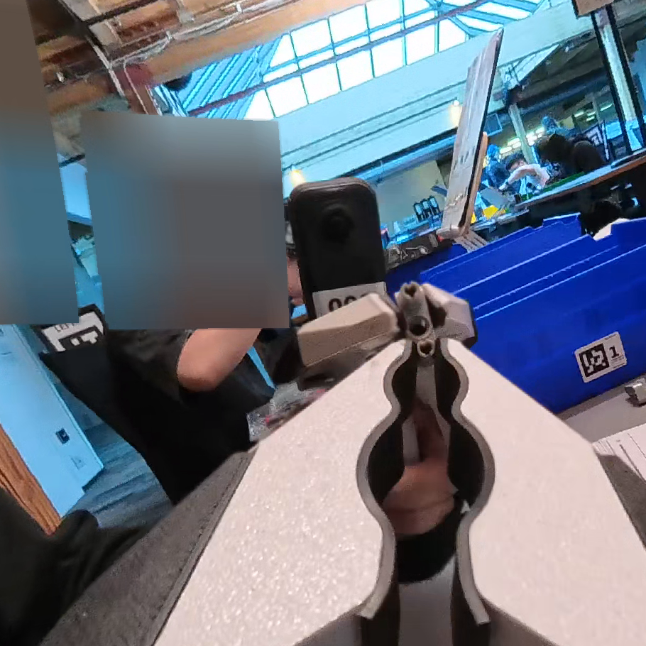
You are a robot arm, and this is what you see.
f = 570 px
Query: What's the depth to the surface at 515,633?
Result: Its depth is about 0.060 m.
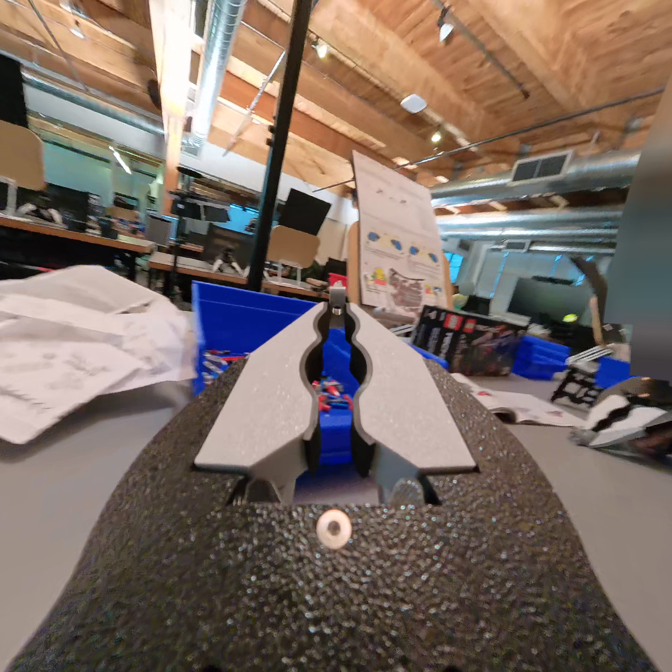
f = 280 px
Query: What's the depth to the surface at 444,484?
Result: Its depth is about 0.061 m.
